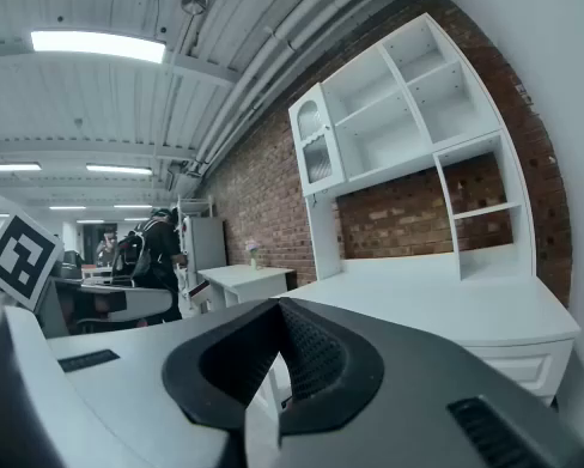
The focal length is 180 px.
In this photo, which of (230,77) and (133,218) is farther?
(133,218)

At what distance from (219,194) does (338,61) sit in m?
2.506

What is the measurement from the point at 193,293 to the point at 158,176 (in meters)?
3.183

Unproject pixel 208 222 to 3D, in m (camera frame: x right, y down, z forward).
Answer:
(-1.225, -0.157, 2.503)

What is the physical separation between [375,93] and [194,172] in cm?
307.9

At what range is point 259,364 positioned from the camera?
0.301 ft

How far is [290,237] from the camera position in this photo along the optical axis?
1645mm

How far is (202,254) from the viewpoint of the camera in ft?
7.909

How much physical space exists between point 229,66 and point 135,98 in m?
1.236

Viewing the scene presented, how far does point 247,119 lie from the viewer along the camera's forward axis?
70.34 inches

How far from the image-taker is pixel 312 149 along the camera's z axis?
95.3 cm

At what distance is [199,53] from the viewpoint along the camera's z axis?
1.093 meters

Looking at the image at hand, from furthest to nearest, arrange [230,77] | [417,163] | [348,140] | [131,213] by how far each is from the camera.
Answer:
[131,213] > [230,77] > [348,140] > [417,163]

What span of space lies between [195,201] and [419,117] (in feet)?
10.390

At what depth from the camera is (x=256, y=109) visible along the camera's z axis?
174.1 cm

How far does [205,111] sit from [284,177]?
62.00 inches

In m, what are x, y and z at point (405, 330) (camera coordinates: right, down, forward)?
(0.050, 0.044, 0.070)

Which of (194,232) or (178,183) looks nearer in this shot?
(194,232)

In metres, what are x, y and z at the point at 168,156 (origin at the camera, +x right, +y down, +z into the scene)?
(-2.094, -1.259, 2.473)

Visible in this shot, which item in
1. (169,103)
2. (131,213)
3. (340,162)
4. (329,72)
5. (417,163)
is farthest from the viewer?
(131,213)

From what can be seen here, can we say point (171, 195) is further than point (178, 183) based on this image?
Yes

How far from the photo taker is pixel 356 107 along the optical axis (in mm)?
942

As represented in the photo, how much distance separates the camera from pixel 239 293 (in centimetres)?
127.7
